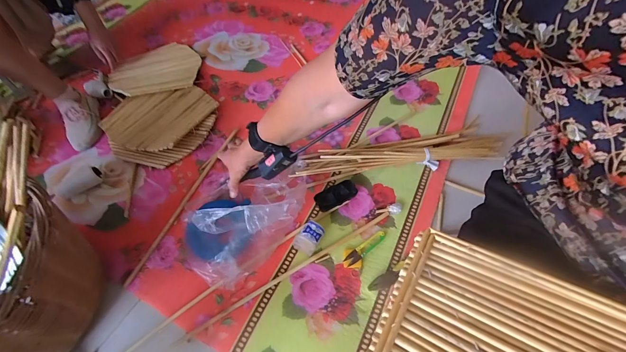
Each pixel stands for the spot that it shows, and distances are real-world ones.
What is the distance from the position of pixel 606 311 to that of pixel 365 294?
0.410 meters

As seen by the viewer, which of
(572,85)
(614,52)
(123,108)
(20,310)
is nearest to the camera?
(614,52)

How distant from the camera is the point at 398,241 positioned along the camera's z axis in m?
0.653

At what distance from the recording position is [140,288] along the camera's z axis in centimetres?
61.3

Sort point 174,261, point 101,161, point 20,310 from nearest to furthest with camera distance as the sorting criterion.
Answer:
point 20,310
point 174,261
point 101,161

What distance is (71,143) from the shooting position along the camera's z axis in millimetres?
812

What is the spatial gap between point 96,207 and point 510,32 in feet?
2.965

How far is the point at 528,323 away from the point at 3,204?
2.585 ft

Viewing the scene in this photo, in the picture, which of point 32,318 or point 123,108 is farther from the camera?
point 123,108

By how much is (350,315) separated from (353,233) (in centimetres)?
17.5

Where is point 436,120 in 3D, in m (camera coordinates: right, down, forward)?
(0.386, -0.175, 0.874)

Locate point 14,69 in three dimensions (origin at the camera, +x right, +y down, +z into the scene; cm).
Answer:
(-75.5, -26.8, 70.5)

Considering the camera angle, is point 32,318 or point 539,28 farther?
point 32,318

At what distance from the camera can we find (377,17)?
231 millimetres

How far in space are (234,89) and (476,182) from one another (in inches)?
31.28

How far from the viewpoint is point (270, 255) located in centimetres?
64.0

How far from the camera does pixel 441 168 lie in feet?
2.452

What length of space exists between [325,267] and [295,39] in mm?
901

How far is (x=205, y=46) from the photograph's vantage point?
1096 mm

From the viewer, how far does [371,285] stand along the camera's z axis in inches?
23.28

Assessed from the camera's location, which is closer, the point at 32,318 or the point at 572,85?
the point at 572,85

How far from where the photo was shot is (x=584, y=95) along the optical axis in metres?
0.177

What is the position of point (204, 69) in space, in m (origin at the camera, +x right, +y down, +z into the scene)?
(-0.389, -0.379, 0.996)
